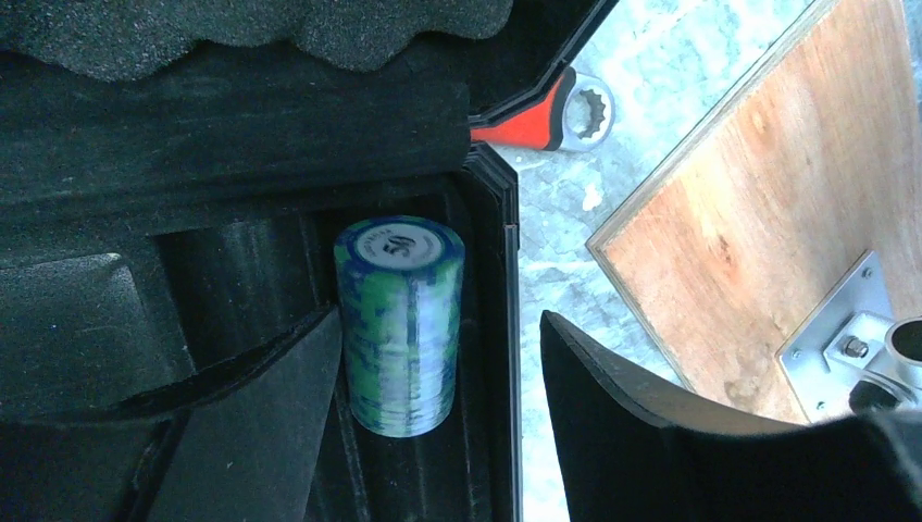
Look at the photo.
### Where does the metal bracket at [852, 314] sit, left or right, with respect to the gripper?
right

### What is the distance between the camera and the metal bracket at [852, 314]?
~0.326 m

